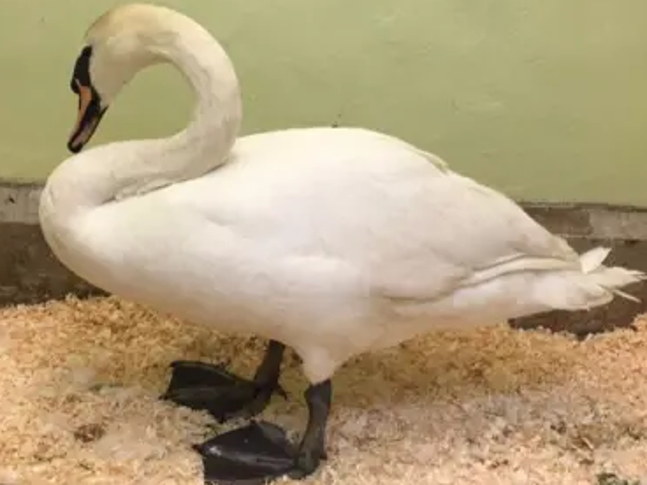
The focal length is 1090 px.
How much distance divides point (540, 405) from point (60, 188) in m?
0.94

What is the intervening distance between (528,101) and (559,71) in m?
0.08

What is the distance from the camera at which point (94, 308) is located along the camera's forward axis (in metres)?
2.16

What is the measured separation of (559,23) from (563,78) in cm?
11

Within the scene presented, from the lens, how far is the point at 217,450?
5.61 ft

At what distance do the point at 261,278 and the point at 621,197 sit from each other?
1.02 m

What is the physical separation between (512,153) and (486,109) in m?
0.11

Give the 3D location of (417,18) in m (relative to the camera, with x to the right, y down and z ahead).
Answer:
(0.18, -0.42, 2.07)

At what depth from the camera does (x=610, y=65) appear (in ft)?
7.02

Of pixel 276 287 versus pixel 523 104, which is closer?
pixel 276 287

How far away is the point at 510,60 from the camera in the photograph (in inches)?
83.5

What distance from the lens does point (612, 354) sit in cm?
217

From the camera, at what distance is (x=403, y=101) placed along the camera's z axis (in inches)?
84.1

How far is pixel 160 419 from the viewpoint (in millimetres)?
1838

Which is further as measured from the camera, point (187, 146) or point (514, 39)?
point (514, 39)

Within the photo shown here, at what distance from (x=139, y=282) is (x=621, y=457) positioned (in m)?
0.87

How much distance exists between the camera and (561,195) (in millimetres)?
2244

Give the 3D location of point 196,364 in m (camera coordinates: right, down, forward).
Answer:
(-0.23, 0.22, 1.94)

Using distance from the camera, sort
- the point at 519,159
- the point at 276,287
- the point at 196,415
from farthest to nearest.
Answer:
the point at 519,159, the point at 196,415, the point at 276,287

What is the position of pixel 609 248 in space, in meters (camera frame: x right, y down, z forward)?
(0.57, 0.01, 2.20)

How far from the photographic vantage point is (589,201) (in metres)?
2.26

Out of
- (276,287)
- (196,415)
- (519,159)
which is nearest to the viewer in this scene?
(276,287)

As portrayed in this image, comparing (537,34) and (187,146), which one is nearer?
(187,146)
